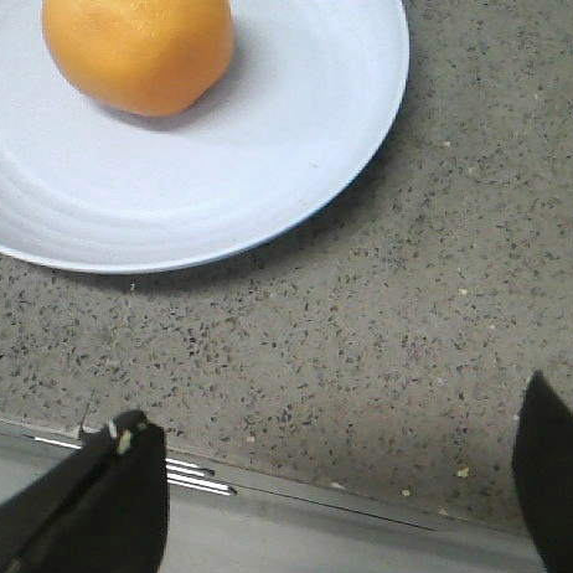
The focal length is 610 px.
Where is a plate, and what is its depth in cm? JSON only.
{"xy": [60, 180], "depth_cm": 26.5}
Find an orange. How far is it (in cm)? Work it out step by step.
Position in the image: (145, 56)
Opposite edges: (52, 58), (231, 58)
Size in pixels = 231 − 52 = 179 px
Actual size ≈ 7.0 cm
Depth = focal length × actual size / size in pixels = 610 × 7.0 / 179 = 23.9 cm
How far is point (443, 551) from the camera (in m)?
0.217
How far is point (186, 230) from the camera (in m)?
0.252
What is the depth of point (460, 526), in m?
0.219
